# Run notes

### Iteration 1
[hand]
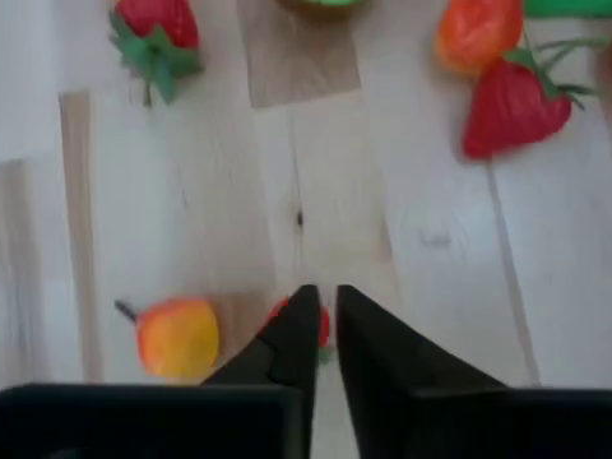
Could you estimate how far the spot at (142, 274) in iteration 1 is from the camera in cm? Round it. 17 cm

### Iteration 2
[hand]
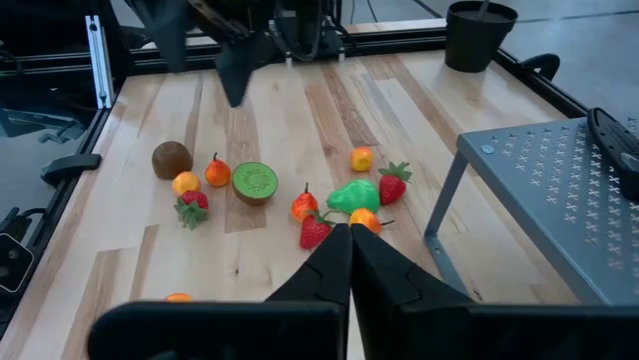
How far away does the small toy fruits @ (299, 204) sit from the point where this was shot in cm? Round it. 35 cm
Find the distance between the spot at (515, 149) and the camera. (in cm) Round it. 24 cm
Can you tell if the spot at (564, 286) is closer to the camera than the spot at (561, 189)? nope
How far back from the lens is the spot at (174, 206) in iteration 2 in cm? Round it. 36 cm
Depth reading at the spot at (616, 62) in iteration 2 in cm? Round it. 257 cm
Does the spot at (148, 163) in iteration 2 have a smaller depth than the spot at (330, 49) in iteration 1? nope
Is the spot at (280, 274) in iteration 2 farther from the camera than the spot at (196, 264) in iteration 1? yep
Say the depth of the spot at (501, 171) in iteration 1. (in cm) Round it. 16 cm
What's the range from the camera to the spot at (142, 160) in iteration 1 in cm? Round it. 17 cm
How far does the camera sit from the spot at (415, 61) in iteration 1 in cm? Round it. 17 cm
